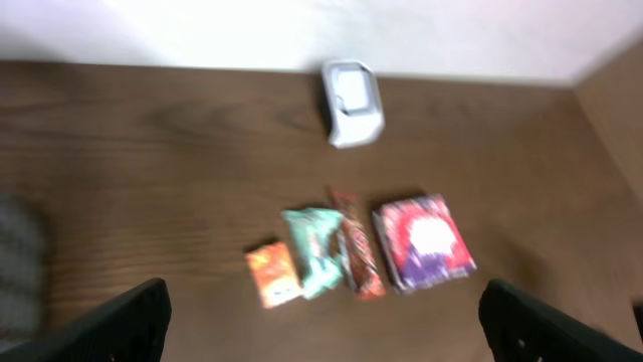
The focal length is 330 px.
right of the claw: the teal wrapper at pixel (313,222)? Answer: No
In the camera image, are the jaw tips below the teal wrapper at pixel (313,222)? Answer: Yes.
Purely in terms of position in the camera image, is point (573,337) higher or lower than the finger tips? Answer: In the camera image, point (573,337) appears lower than the finger tips.
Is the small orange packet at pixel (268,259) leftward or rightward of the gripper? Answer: Left for the small orange packet at pixel (268,259).
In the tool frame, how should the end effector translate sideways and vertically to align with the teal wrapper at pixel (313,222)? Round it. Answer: To line the gripper up with the teal wrapper at pixel (313,222) in its own frame, it should move 2 centimetres to the left and 18 centimetres down.
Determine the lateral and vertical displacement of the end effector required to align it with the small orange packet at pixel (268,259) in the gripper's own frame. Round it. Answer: It's 7 centimetres to the left and 21 centimetres down in the gripper's frame.
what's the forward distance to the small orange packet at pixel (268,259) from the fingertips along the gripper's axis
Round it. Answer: Approx. 27 centimetres.
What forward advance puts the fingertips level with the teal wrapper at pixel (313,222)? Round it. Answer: Still 32 centimetres.
